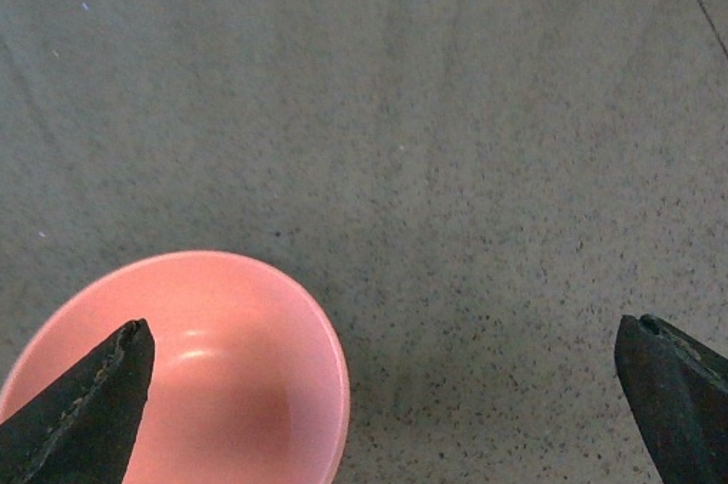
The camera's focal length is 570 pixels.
Q1. Up or down, going by the wrist camera, to point the end effector at the shallow pink plate at 244,424? Format: JSON
A1. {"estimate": "down"}

Q2. do i go right to grab the shallow pink plate at 244,424? Format: JSON
A2. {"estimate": false}

Q3. How far is the shallow pink plate at 244,424 in front of your fingers, counting only the direction they point (inches)? Round it. Format: JSON
A3. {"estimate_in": 4}

